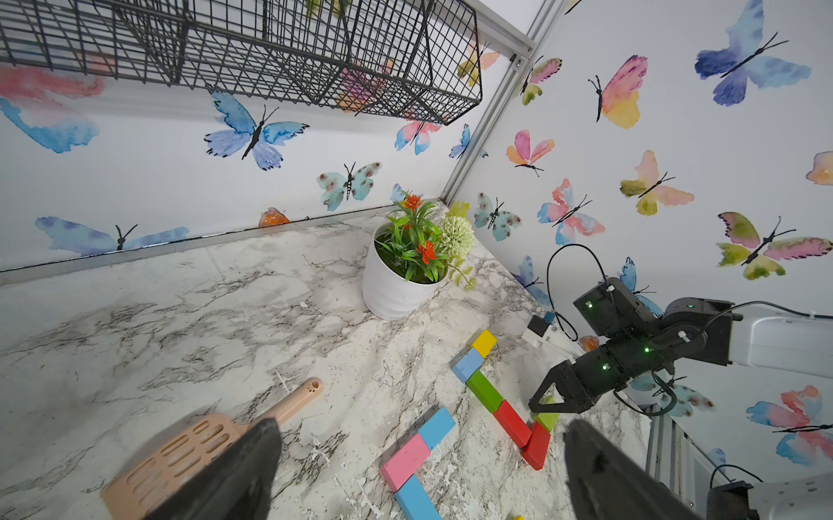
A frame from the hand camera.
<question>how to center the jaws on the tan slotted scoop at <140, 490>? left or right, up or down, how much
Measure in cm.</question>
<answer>left 23.6; down 18.0</answer>
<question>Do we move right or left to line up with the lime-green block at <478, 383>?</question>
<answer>right</answer>
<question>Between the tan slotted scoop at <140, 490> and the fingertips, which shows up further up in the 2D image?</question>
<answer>the fingertips</answer>
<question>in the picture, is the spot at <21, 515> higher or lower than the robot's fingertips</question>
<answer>lower</answer>
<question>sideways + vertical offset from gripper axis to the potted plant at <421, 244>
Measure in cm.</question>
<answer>right 0.1; down 6.8</answer>
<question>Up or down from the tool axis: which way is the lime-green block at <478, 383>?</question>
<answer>down</answer>
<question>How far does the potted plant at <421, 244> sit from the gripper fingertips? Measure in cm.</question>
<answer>31.2</answer>
